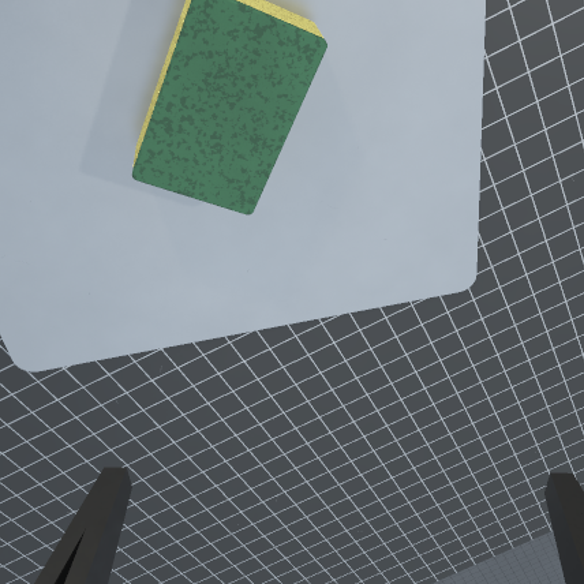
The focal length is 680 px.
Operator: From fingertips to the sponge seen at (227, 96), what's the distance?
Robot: Roughly 28.5 centimetres.
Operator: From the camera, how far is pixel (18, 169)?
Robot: Roughly 40.2 centimetres.
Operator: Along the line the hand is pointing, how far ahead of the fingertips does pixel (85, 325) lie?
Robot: Roughly 28.4 centimetres.
